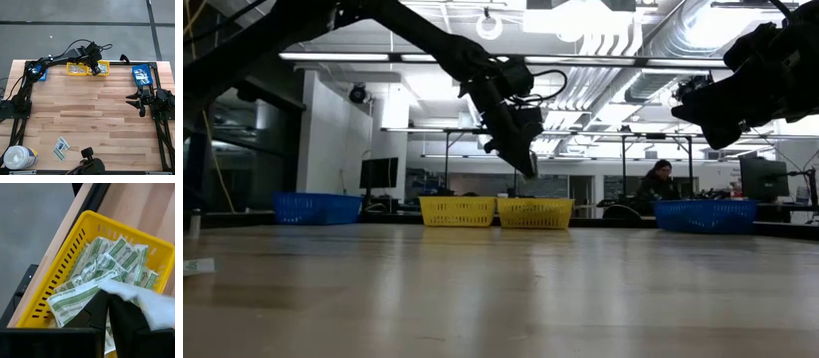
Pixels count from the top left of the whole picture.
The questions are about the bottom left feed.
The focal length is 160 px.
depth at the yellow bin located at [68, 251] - 17.9 cm.
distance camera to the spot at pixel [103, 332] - 5.7 cm.
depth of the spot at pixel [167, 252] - 16.2 cm.
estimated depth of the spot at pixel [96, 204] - 24.0 cm.
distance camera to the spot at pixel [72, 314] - 15.6 cm.
